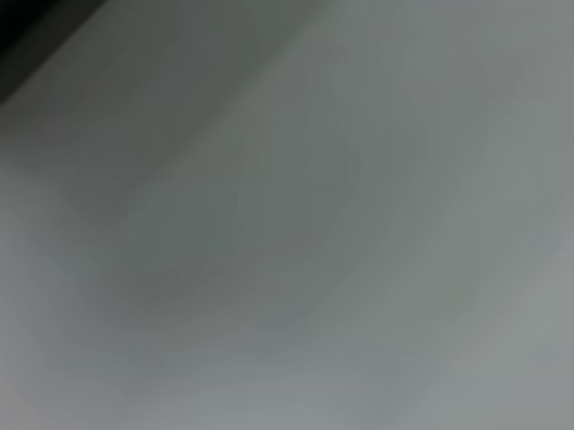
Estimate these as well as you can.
**Question:** From the camera, how far is pixel x=391, y=278?
**Answer:** About 32.6 cm

**Question:** In the actual world, pixel x=540, y=70 is how far from pixel x=336, y=221?
**Answer:** About 6.5 cm

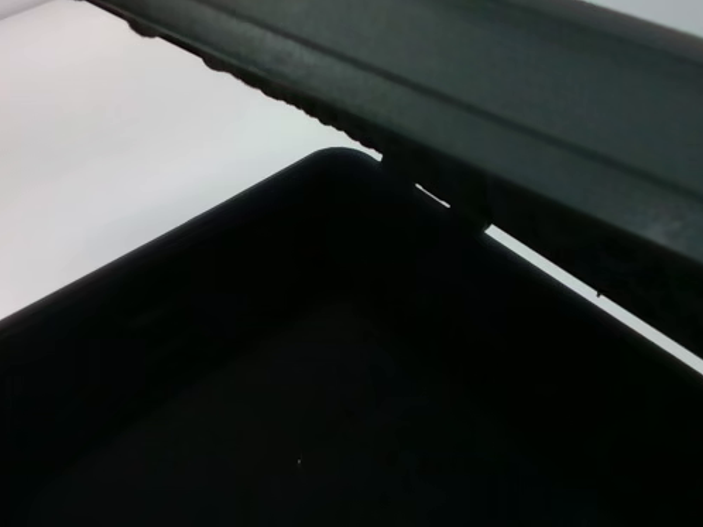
**Question:** From the camera, how far is pixel x=185, y=445?
**Answer:** About 35.1 cm

**Question:** In the actual world, pixel x=216, y=427 is how far from pixel x=679, y=211?
**Answer:** About 27.5 cm

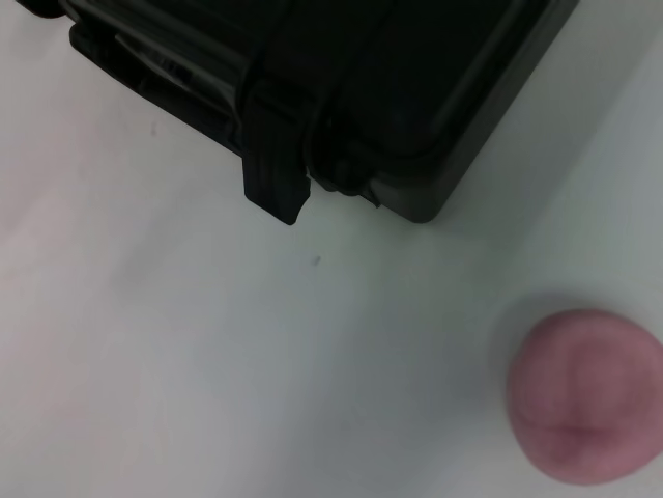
**Question:** From the camera, how far is pixel x=659, y=287?
**Answer:** About 28.8 cm

**Question:** In the actual world, pixel x=549, y=419 is how far from pixel x=278, y=20?
**Answer:** About 18.6 cm

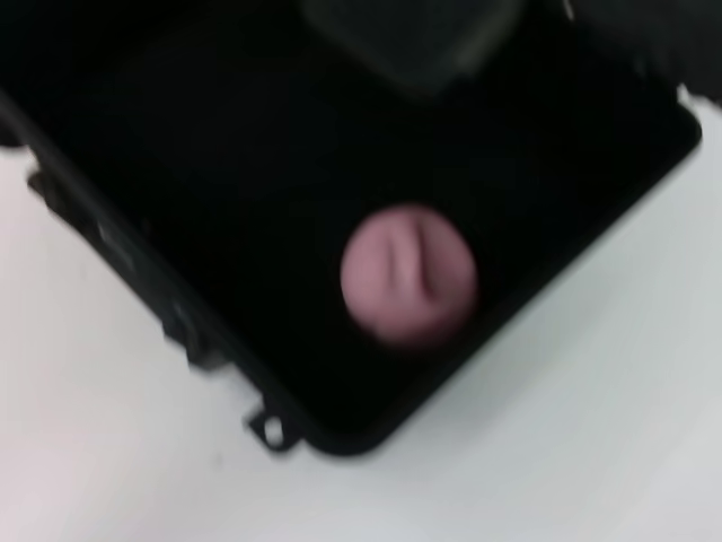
**Question:** From the camera, how far is pixel x=688, y=238?
**Answer:** About 35.7 cm

**Question:** In the actual world, pixel x=31, y=481 is how far from pixel x=692, y=339?
**Answer:** About 31.8 cm

